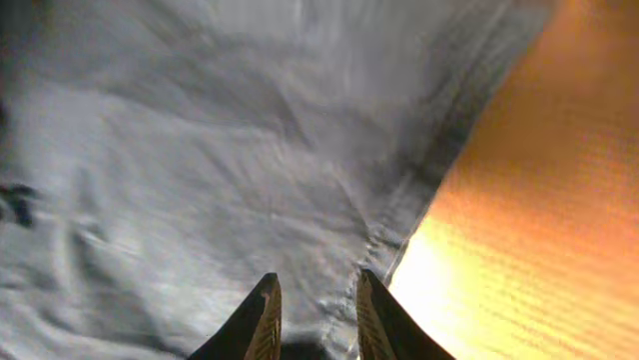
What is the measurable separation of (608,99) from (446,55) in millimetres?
53

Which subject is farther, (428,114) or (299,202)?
(299,202)

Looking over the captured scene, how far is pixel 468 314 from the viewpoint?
0.13 metres

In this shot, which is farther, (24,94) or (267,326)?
(24,94)

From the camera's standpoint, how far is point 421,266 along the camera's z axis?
0.13 metres

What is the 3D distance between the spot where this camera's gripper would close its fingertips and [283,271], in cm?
6.4

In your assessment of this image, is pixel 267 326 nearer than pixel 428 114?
Yes

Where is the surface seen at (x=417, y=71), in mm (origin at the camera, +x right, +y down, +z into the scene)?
(38, -40, 121)

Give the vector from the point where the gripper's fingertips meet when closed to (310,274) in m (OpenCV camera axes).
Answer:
(-0.003, 0.010, 0.056)

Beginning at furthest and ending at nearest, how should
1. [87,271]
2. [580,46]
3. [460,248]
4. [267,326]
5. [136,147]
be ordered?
[87,271]
[136,147]
[460,248]
[580,46]
[267,326]

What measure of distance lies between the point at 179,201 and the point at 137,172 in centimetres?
3.0

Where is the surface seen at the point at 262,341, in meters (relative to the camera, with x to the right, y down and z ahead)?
(-0.012, 0.036, 0.071)

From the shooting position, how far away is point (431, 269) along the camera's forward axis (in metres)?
0.13

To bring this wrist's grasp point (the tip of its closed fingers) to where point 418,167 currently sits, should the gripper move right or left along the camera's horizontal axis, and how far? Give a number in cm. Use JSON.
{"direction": "right", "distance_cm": 4.1}

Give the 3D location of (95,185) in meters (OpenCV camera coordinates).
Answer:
(-0.128, 0.004, 0.185)

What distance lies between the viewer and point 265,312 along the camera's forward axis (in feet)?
0.24

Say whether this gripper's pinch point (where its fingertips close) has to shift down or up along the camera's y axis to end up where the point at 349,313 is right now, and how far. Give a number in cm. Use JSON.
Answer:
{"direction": "down", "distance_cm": 2.7}

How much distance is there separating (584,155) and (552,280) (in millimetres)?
47

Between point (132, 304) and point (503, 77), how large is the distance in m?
0.22

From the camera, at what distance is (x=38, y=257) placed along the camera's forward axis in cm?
20.7

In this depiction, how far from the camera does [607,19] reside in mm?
102

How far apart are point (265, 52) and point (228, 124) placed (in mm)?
36

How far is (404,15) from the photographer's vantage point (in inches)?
4.68

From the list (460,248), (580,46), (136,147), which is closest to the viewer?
(580,46)

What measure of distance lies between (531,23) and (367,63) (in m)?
0.06

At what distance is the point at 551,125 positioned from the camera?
0.366 feet

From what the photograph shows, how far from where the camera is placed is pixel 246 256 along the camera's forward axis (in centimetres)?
16.4
